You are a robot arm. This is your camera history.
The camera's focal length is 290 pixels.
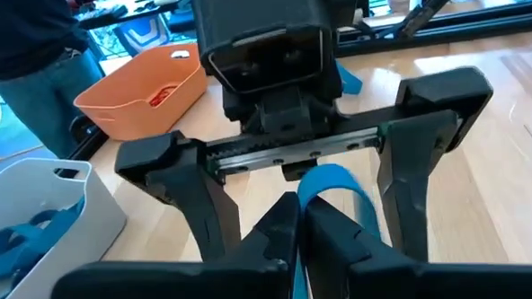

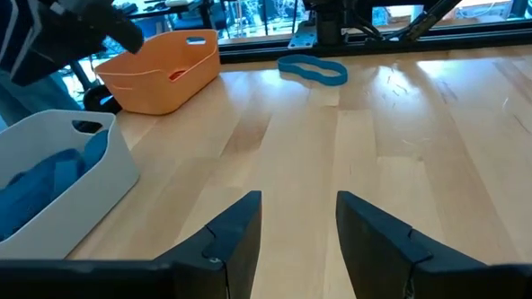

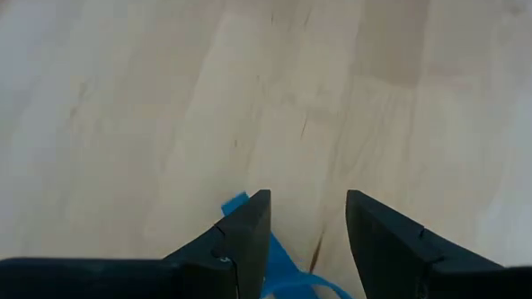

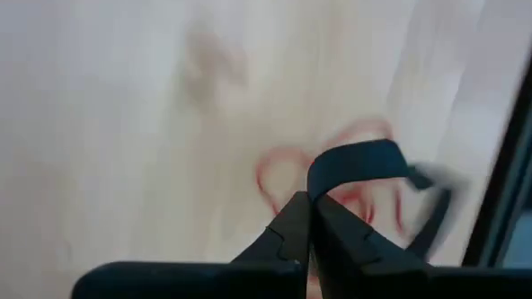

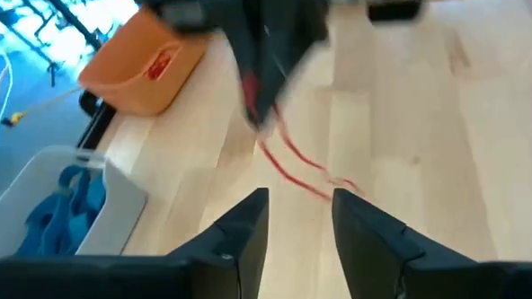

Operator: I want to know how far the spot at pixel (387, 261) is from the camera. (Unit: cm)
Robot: Estimated at 6.5 centimeters.
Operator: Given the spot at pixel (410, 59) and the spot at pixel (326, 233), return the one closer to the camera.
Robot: Should be the spot at pixel (326, 233).
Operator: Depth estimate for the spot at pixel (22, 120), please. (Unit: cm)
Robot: The spot at pixel (22, 120) sits about 253.3 centimeters away.
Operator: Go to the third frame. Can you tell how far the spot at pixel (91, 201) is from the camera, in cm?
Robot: Maybe 16.0 centimeters.
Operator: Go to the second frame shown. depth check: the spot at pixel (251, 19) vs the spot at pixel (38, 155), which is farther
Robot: The spot at pixel (251, 19) sits farther back.
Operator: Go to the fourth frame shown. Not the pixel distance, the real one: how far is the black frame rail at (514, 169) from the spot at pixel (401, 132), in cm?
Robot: 8.9 centimeters
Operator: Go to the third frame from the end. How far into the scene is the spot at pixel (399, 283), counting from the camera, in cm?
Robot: About 6.9 centimeters.
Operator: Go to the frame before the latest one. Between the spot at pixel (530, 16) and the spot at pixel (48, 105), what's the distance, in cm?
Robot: I'd say 31.7 centimeters.
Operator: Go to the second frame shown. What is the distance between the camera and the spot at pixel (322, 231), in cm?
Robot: About 25.1 centimeters.
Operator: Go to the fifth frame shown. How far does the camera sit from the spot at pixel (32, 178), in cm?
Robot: Around 37.0 centimeters.
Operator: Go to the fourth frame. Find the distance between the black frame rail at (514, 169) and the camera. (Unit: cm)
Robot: It's about 20.0 centimeters away.
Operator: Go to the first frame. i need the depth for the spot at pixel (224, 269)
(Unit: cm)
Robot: About 3.4 centimeters.
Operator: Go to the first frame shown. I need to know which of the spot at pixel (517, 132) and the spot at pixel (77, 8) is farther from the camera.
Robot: The spot at pixel (77, 8), I'd say.
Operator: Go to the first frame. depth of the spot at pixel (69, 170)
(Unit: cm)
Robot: I'd estimate 35.1 centimeters.
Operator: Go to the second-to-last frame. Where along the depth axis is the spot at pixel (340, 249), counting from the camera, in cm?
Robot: About 6.3 centimeters from the camera.
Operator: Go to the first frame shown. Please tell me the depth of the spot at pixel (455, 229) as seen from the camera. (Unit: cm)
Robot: 23.4 centimeters or so.
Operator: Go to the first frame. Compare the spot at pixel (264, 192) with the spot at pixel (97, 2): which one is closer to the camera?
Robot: It's the spot at pixel (264, 192).
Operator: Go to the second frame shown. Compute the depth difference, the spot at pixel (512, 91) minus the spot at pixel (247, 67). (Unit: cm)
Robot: Around -20.7 centimeters, I think.
